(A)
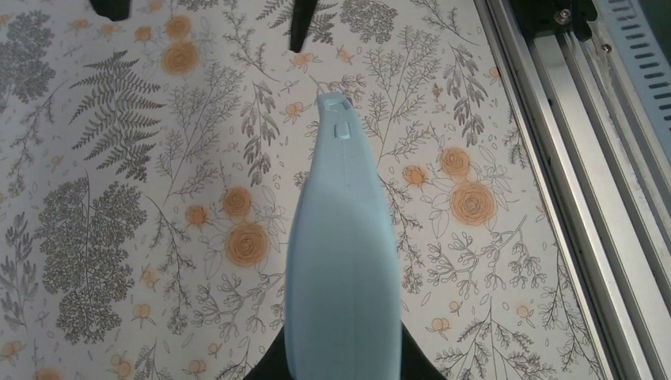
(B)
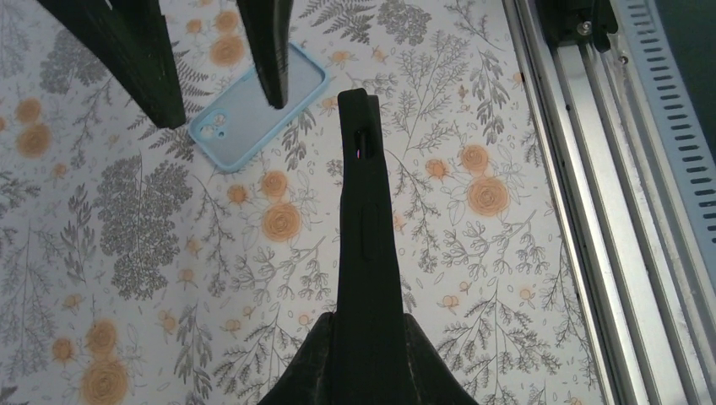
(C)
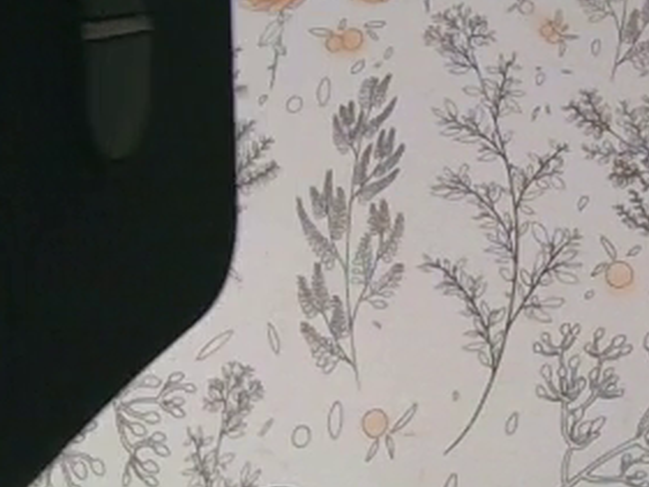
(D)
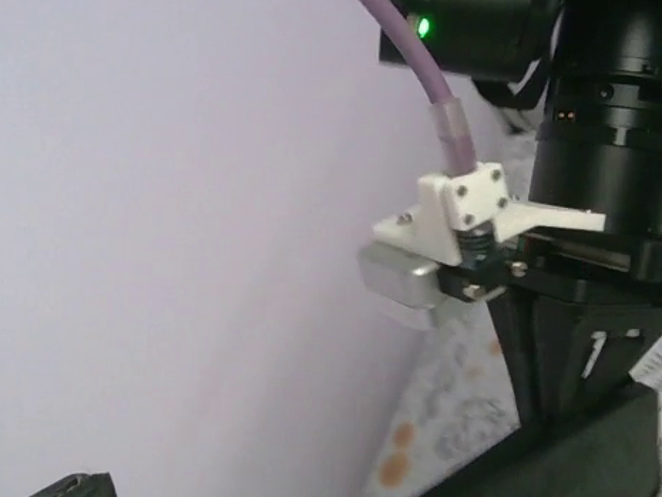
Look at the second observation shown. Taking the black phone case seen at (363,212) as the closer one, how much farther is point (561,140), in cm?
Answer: 27.5 centimetres, approximately.
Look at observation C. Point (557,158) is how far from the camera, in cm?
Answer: Approximately 33.0 centimetres.
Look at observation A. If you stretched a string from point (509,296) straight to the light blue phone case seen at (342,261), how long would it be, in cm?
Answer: Somewhere around 26.6 centimetres.
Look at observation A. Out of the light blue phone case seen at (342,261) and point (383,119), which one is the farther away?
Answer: Point (383,119), it's more distant.
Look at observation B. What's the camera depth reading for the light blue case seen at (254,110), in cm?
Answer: The light blue case seen at (254,110) sits about 39.6 centimetres away.
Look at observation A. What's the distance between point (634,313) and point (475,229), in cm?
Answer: approx 13.6 centimetres
